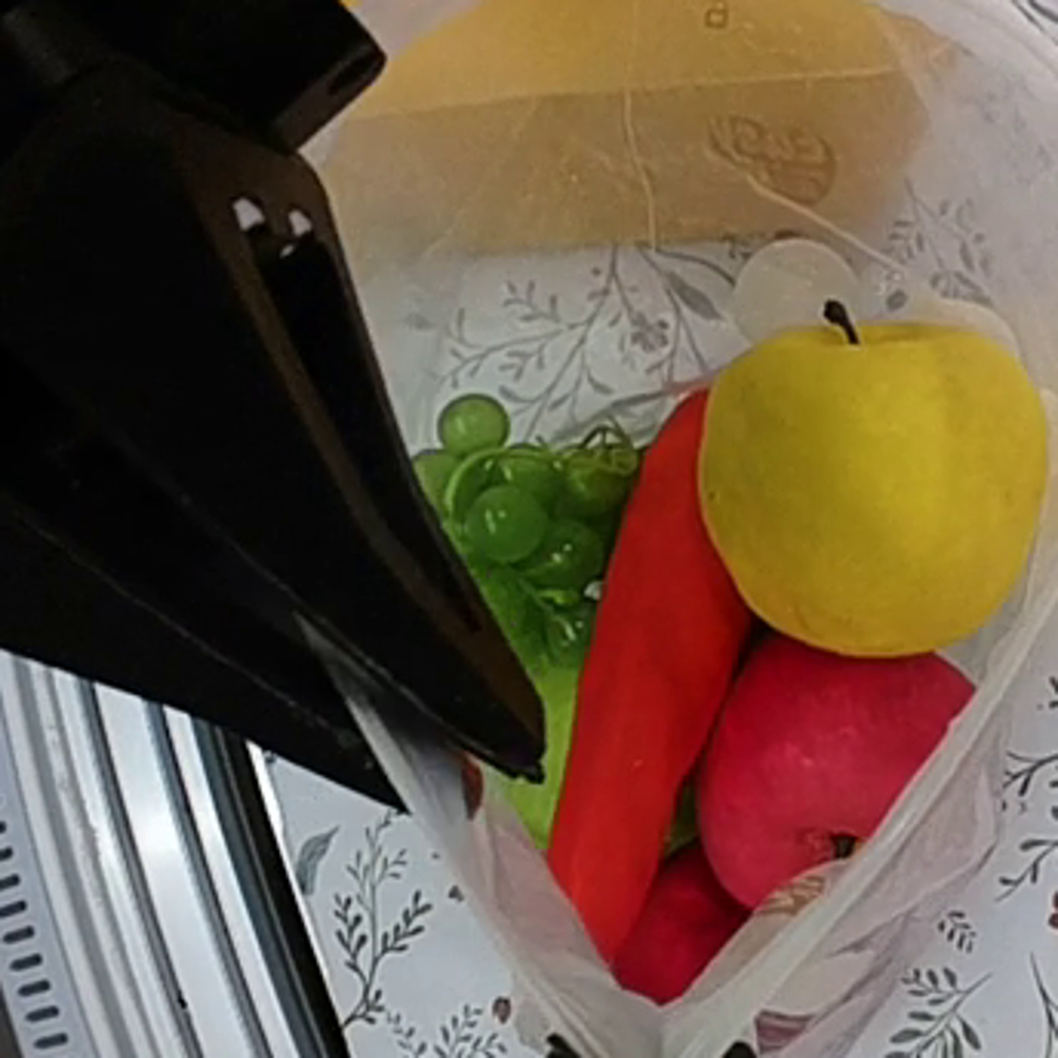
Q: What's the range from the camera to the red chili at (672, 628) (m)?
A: I'd estimate 0.222 m.
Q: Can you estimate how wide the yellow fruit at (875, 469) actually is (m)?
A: Close to 0.071 m.
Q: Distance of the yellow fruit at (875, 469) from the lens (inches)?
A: Around 7.5 in.
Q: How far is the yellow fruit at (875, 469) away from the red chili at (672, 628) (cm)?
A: Roughly 5.8 cm in a straight line.
